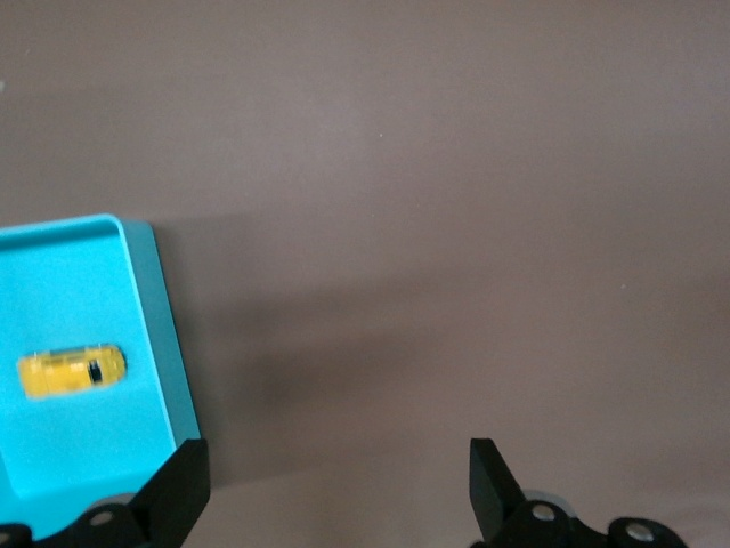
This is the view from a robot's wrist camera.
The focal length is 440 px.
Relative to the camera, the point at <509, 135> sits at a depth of 20.6 in.
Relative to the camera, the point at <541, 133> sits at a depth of 20.8 in.
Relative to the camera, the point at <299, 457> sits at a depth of 22.3 in.
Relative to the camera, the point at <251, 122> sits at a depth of 19.2 in.
